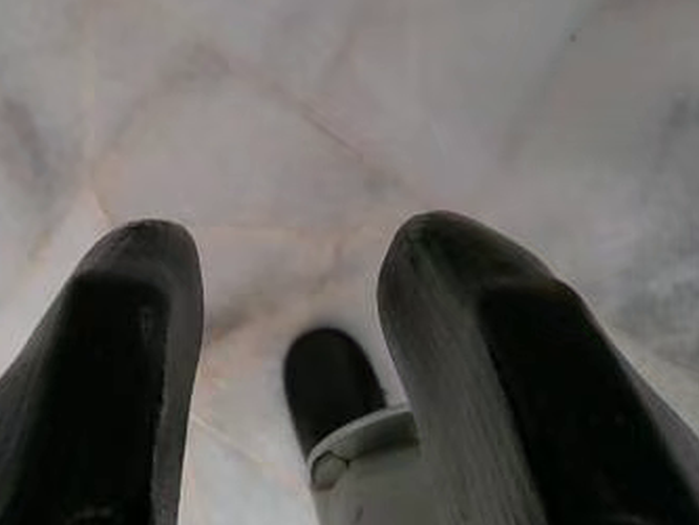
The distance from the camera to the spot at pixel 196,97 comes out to 66.5 centimeters.
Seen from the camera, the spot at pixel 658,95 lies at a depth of 68.0 centimeters.
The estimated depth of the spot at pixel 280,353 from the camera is 66.6 centimeters.
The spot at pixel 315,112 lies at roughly 66.9 centimeters from the camera.
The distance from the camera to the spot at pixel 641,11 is 68.0 centimeters.
